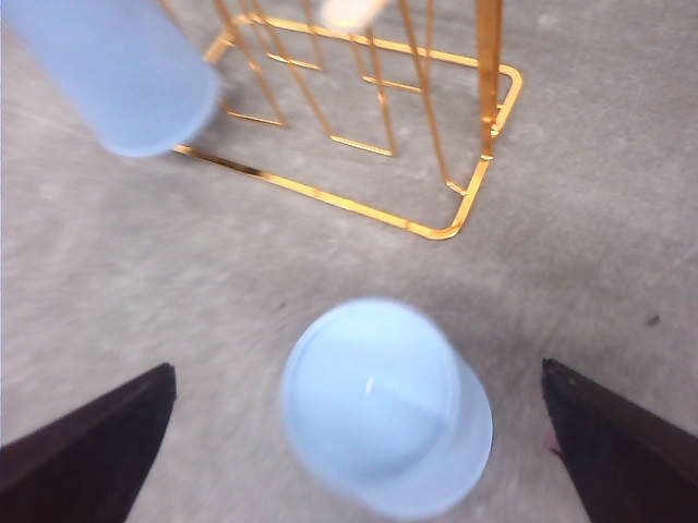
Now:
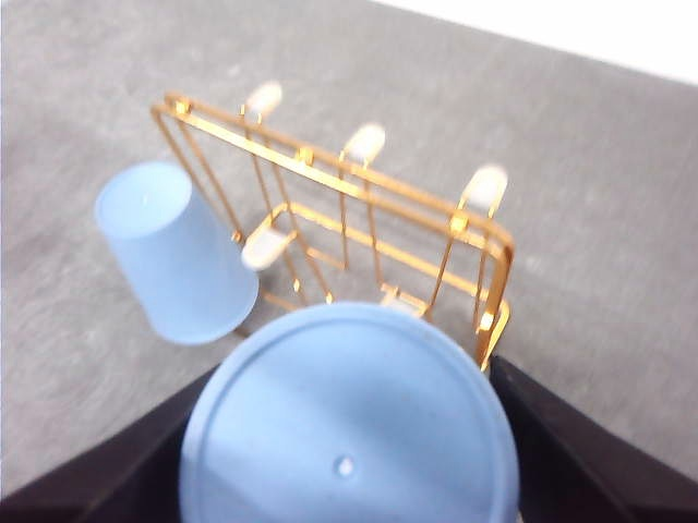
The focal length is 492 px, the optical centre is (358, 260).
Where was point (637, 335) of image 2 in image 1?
[682, 74]
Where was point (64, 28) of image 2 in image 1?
out of view
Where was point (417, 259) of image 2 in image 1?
[405, 44]
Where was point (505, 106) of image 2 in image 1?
out of view
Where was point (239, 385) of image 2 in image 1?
moved
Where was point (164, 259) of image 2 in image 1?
[69, 23]
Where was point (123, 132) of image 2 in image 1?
out of view
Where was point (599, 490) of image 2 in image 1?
on the gripper
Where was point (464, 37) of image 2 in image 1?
out of view
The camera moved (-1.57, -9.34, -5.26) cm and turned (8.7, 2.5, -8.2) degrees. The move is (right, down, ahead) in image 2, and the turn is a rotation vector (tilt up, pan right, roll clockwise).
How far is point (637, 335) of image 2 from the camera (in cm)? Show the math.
In image 1: (682, 74)
Lens distortion: small
Corrected for the turn = (682, 74) rotated by (-8.7, -2.5, 8.2) degrees = (657, 202)
Disparity in y = 202 - 335 = -133 px
Pixels from centre = 202 - 260 = -58 px
Depth = (focal length * move down - pixels from centre * move ahead) / disparity = (492 * (-9.34) - (-58) * (-5.26)) / (-133) = (-4595.28 - 305.08) / (-133) = -4900.36 / (-133) = 36.8 cm
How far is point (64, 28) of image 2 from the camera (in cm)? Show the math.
In image 1: out of view, so can't triangulate
Depth by eye ~ 68.5 cm
